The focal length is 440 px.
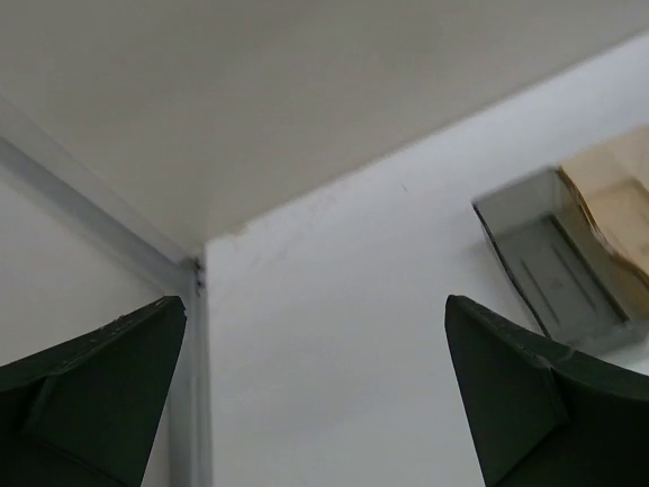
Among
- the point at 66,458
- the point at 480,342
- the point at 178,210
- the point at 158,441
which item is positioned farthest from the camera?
the point at 178,210

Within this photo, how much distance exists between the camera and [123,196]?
1.844 ft

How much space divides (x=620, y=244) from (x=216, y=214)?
47.2cm

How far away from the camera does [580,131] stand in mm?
478

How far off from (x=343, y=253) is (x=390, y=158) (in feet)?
0.487

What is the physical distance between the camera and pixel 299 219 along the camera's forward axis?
23.18 inches

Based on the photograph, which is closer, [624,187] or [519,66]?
[624,187]

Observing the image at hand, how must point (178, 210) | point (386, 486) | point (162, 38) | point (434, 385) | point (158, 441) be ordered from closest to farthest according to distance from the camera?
point (386, 486) → point (434, 385) → point (162, 38) → point (158, 441) → point (178, 210)

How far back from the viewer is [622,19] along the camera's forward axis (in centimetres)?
49.5

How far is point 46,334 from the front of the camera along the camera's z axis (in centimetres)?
44.7

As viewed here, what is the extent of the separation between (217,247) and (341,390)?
0.294 meters

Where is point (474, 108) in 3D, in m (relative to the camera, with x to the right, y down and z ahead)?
(0.186, -0.168, 0.550)

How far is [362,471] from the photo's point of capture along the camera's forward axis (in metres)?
0.385

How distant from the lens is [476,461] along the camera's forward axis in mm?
352

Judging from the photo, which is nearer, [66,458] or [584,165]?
[66,458]

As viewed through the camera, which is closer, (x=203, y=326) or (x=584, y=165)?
(x=584, y=165)

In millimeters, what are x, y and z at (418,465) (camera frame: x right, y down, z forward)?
(81, 190, 369)

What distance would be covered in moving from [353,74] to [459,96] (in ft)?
0.452

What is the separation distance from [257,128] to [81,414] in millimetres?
463

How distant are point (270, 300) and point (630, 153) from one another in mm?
401

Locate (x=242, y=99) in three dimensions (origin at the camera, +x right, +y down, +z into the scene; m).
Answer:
(-0.091, -0.159, 0.490)

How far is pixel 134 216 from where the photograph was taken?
1.945 ft

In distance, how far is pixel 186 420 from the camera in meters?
0.494
